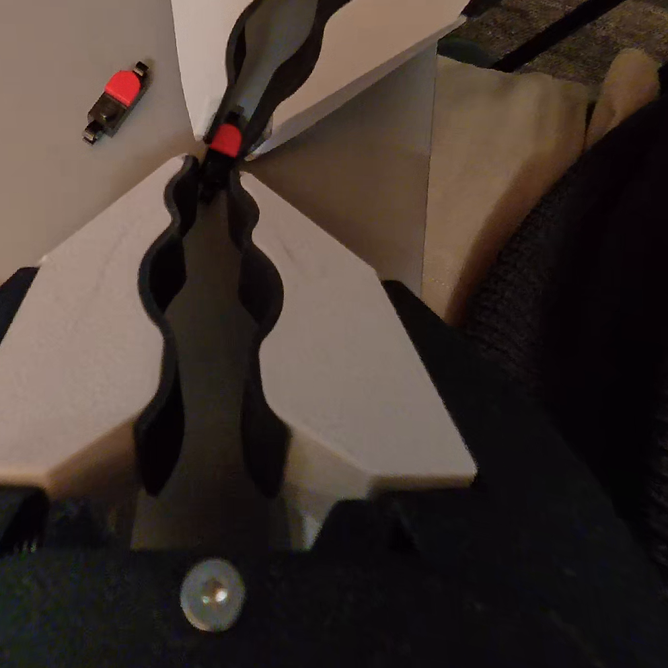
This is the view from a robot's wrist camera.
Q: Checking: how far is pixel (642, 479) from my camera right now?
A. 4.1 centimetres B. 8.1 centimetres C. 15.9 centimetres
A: C. 15.9 centimetres
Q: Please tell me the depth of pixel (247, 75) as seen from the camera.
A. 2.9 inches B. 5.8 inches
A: B. 5.8 inches
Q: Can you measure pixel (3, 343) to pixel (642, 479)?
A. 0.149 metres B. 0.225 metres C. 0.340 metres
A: A. 0.149 metres
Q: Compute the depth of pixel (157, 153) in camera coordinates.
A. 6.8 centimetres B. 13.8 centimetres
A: B. 13.8 centimetres
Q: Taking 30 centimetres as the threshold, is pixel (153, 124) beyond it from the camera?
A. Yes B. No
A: B. No
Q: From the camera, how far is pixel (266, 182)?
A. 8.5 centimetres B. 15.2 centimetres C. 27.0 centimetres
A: B. 15.2 centimetres
